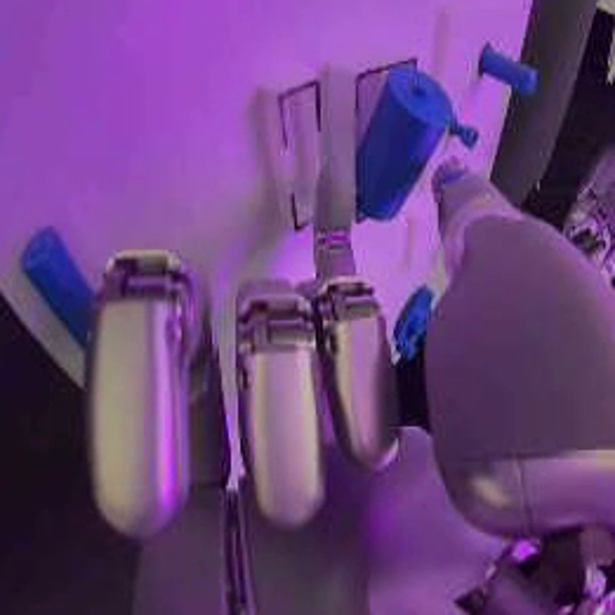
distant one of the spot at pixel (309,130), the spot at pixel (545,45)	spot at pixel (545,45)
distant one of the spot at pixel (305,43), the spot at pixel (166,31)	spot at pixel (305,43)
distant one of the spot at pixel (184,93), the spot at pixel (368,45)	spot at pixel (368,45)
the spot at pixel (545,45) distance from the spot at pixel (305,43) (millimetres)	343
